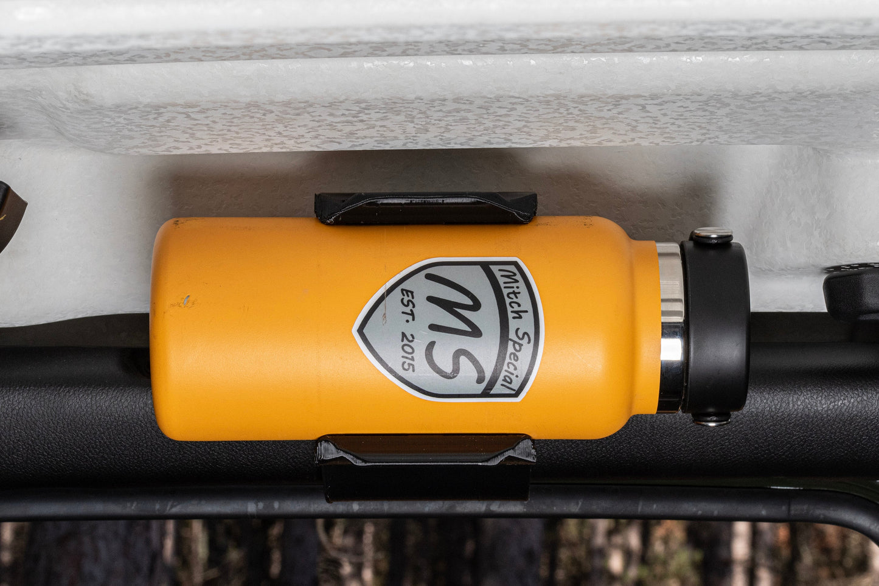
- Please tell me the depth of the silver metal ring on bottle as seen from the camera.
- 34.4cm
- how far away is the shield-shaped logo sticker from the camera in this shot
- 33.2cm
- Which sits in front relative to the camera, point (832, 84) or point (120, 404)?
- point (832, 84)
- The upper holder bracket is how far from the camera?
- 35.2cm
- Estimate the distance between the camera and point (684, 297).
- 34.6cm
- Give me the range from the camera to point (88, 330).
- 47.9cm
